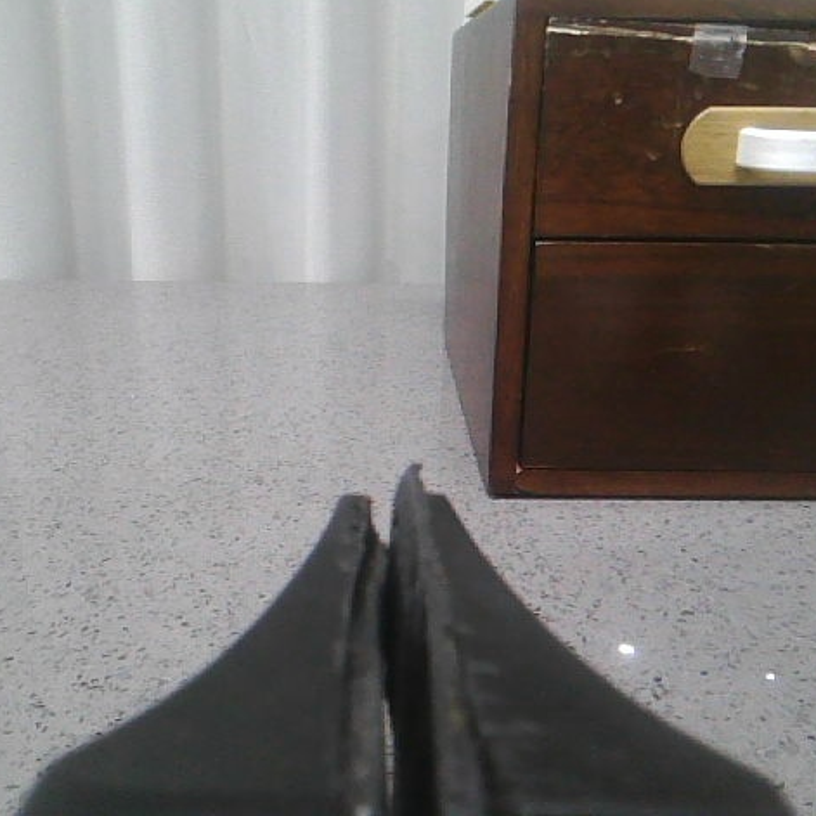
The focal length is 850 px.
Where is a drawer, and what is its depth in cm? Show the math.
Location: (716, 356)
Edge pixels: (734, 470), (736, 243)
Apparent size = √((736 - 734)² + (470 - 243)²) = 227 px
Real size ≈ 10.0 cm
Distance from the camera = focal length · real size / apparent size = 850 · 10.0 / 227 = 37.4 cm
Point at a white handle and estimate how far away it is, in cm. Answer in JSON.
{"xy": [766, 149], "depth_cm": 30.9}
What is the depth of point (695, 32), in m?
0.319
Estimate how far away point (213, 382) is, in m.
0.526
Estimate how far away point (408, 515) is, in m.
0.118
